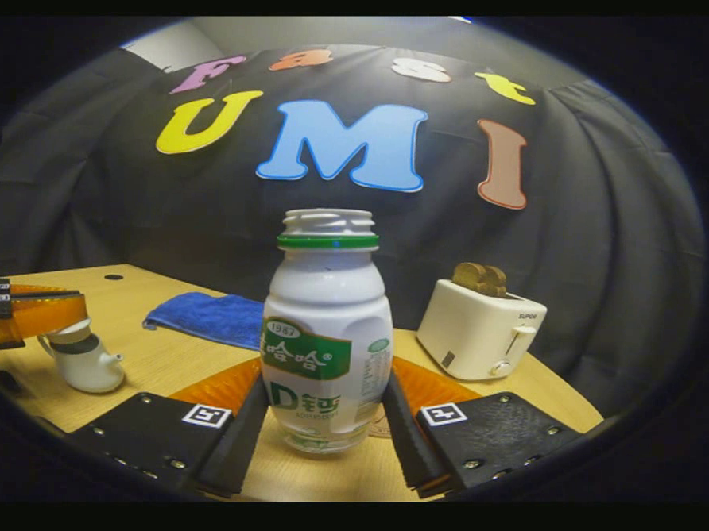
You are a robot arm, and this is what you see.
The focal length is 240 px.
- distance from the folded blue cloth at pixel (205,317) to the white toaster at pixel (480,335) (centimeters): 40
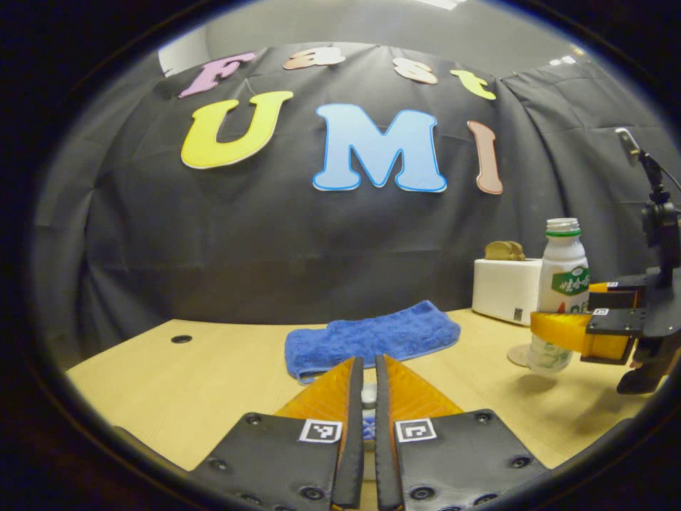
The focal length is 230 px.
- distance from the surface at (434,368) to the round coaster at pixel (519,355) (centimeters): 16
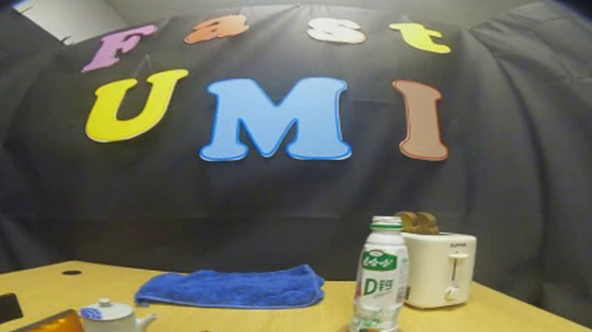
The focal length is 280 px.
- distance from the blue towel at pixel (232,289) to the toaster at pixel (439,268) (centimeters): 37
